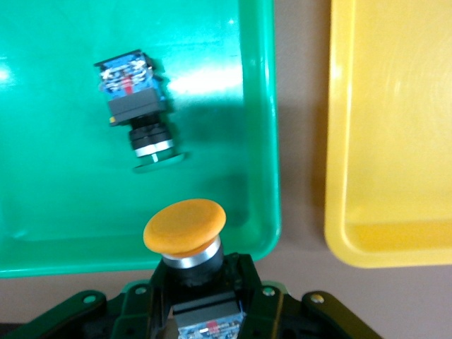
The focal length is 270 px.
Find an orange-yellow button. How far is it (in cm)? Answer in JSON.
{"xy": [187, 225], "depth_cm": 12.5}
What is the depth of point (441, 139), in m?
0.214
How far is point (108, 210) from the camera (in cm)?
23.1
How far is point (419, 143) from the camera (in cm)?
21.5
